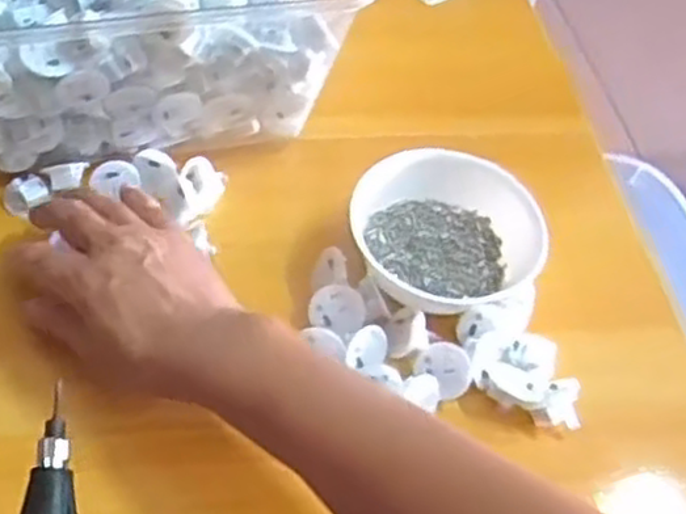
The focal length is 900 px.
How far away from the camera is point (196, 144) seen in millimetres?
607

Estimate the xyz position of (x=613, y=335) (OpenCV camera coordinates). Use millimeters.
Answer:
(172, 51, 625)

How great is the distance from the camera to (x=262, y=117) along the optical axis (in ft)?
1.952

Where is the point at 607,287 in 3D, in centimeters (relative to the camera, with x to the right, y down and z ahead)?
(17.2, 2.1, 63.6)

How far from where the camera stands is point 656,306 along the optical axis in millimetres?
617

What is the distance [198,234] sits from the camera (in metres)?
0.543

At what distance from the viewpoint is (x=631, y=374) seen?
24.03 inches

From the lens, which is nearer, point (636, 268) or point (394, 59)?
point (636, 268)

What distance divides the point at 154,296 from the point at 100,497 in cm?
11.2

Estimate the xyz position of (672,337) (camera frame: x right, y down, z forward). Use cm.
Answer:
(20.2, 5.1, 60.6)

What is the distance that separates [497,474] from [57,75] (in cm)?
32.3

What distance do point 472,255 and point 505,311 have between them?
48 mm

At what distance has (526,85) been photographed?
0.710 meters

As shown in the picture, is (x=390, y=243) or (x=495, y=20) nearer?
(x=390, y=243)

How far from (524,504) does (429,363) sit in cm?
17.9

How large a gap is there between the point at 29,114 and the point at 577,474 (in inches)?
16.31

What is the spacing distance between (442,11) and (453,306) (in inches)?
11.62

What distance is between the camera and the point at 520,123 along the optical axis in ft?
2.346

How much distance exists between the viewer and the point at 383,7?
0.764 m

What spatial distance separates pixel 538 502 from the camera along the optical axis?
36.3 centimetres
